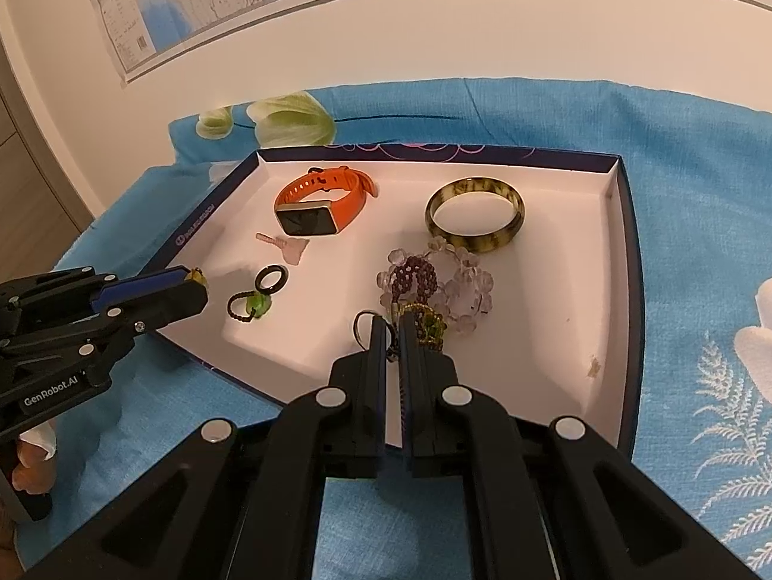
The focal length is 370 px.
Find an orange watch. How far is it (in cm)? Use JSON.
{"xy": [322, 206], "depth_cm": 22.8}
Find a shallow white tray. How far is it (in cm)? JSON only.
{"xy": [622, 242], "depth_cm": 16.3}
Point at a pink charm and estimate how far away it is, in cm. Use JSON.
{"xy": [286, 245], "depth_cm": 24.3}
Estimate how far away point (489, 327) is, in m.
0.166
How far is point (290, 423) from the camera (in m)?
0.068
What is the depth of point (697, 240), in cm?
15.9
